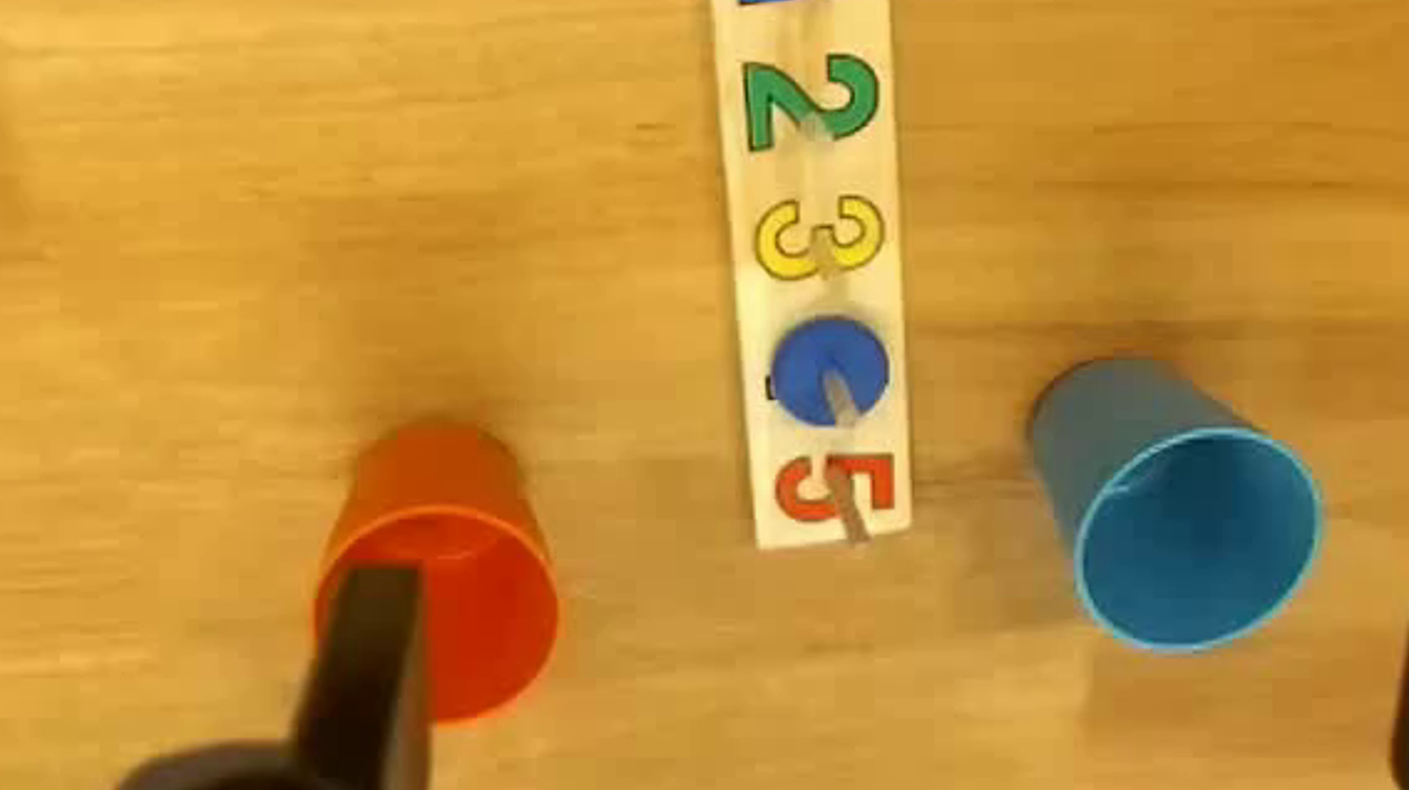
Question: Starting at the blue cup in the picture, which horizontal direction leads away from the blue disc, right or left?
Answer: right

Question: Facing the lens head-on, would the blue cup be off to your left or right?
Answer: left

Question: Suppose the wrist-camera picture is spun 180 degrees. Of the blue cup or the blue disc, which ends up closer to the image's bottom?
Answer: the blue disc

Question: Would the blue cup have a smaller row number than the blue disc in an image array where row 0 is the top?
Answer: no

